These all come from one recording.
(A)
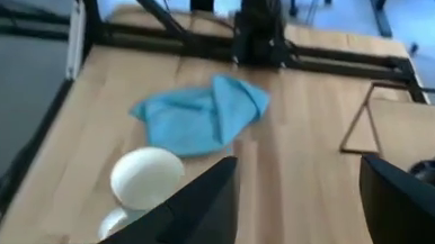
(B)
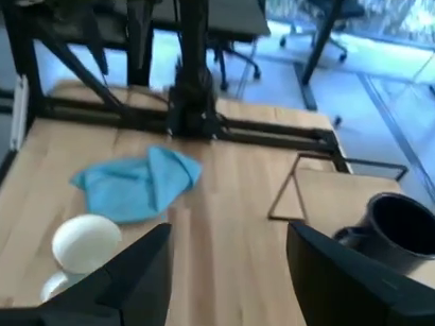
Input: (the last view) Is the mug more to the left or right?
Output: left
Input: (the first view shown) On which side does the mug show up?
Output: left
